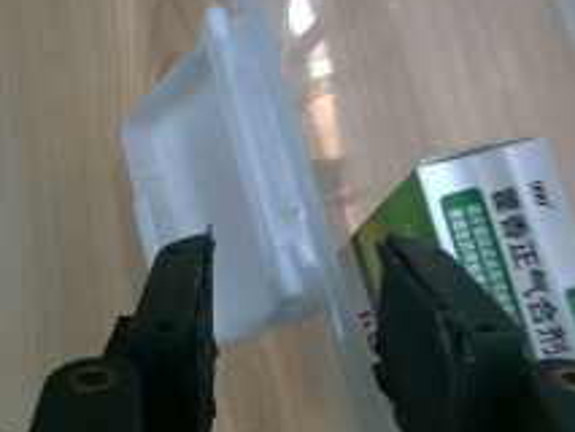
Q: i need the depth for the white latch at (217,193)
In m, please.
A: I'd say 0.153 m.
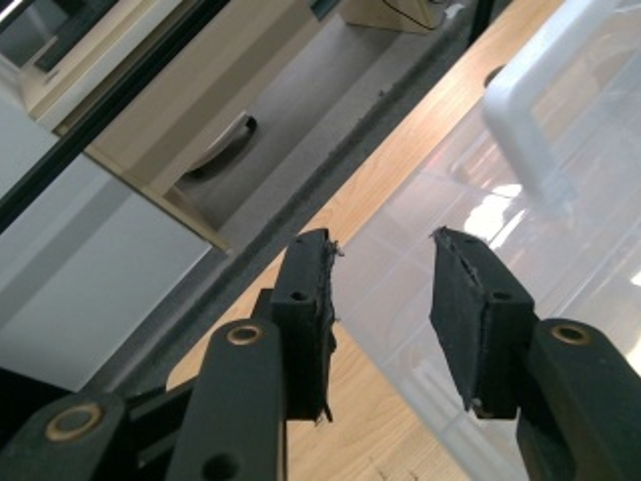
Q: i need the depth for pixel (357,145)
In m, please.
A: I'd say 1.558 m.
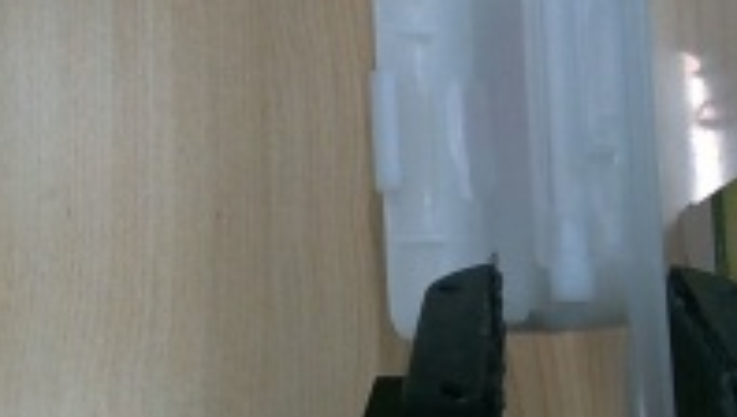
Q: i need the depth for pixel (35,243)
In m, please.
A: I'd say 0.201 m.
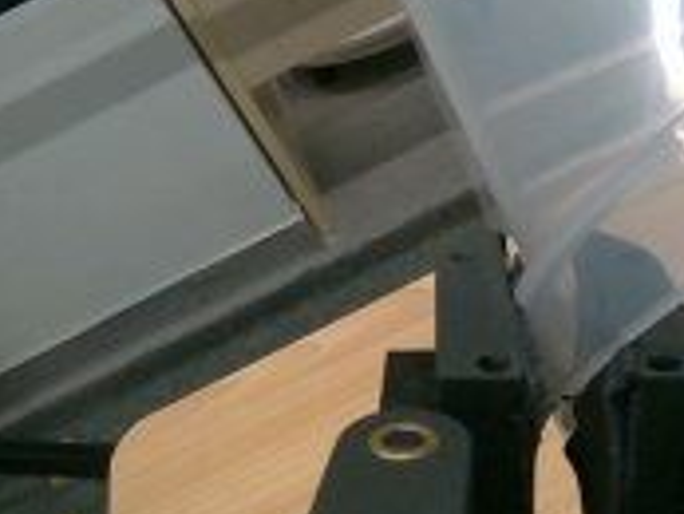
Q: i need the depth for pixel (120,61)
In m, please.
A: I'd say 1.333 m.
